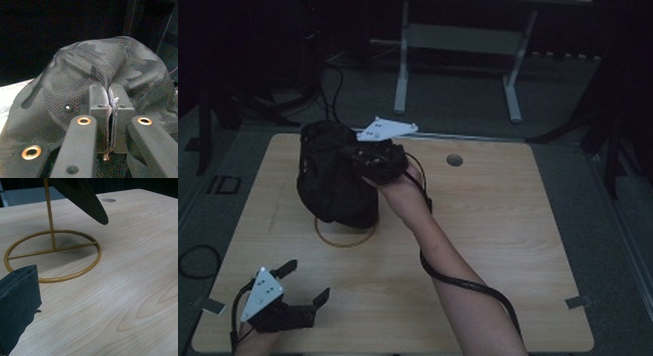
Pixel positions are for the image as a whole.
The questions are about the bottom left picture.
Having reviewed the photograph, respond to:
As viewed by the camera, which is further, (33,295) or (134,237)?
(134,237)

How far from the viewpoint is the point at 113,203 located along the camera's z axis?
0.515 m

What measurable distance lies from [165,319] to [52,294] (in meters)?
0.135

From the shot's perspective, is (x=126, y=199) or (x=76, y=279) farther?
(x=126, y=199)

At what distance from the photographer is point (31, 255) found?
271 mm

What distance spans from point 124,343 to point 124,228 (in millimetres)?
270

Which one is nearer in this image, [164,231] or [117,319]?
[117,319]

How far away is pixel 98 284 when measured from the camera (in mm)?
215

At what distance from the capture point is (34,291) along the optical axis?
0.287 ft

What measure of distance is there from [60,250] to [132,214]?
10.15 inches

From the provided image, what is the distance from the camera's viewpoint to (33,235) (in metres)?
0.324

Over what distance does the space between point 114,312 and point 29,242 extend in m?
0.211

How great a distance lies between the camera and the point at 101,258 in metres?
0.265

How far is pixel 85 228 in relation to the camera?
1.189 ft

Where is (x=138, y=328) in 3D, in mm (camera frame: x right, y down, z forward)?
(51, 63, 163)

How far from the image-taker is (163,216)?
1.415ft

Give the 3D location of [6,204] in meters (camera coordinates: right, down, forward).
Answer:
(-0.764, -0.583, 1.533)
